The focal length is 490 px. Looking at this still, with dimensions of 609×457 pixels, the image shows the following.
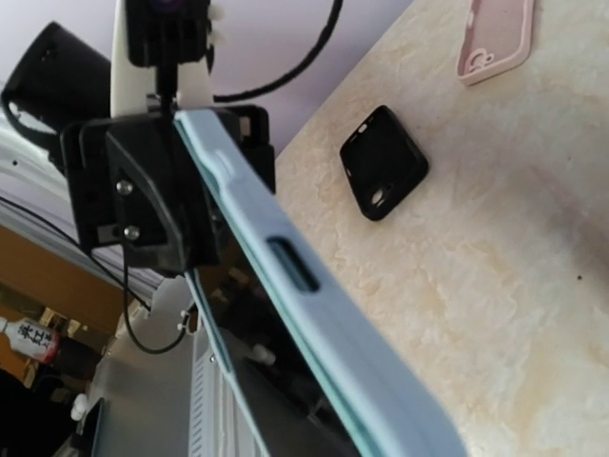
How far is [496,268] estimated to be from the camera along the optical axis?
0.300 metres

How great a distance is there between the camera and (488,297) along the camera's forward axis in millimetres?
294

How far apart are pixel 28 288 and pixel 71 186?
1.594m

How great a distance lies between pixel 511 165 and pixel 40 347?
3.141 feet

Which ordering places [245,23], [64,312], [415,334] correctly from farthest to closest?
[64,312], [245,23], [415,334]

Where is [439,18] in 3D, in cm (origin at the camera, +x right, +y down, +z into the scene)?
(16.7, -25.2, 54.4)

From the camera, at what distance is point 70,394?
327.9cm

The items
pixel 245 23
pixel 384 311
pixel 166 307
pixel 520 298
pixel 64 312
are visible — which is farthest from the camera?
pixel 64 312

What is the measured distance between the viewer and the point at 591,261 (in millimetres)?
246

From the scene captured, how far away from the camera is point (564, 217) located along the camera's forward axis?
27.4 centimetres

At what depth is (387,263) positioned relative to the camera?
0.394 meters

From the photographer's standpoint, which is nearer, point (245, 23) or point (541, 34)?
point (541, 34)

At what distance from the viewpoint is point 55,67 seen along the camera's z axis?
0.246m

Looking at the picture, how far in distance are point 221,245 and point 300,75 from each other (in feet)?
1.984

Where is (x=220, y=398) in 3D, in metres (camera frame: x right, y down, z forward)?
(-0.084, 0.178, 0.492)

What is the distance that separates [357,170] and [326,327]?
43.6cm

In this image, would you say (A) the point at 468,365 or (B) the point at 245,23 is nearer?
(A) the point at 468,365

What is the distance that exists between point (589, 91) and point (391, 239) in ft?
0.634

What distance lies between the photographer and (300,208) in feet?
1.903

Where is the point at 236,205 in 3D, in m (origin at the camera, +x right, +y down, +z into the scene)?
(-0.013, -0.005, 0.102)

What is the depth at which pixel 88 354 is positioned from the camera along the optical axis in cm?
98.9

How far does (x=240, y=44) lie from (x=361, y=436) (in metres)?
0.695

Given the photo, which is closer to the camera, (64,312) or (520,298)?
(520,298)
